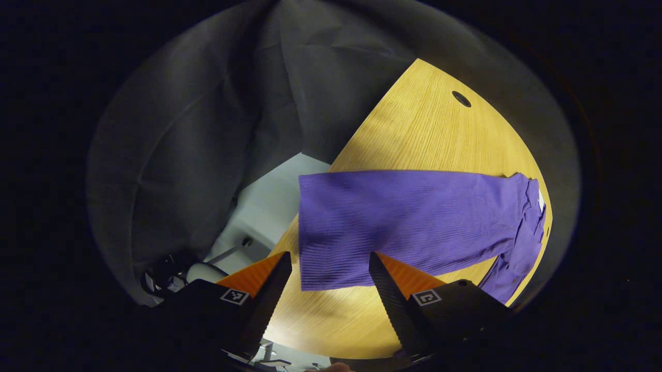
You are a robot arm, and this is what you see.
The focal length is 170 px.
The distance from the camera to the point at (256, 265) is 10.7 cm.
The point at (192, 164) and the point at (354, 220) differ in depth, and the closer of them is the point at (354, 220).
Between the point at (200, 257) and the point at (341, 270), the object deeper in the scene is the point at (200, 257).
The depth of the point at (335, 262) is 14.4 cm.
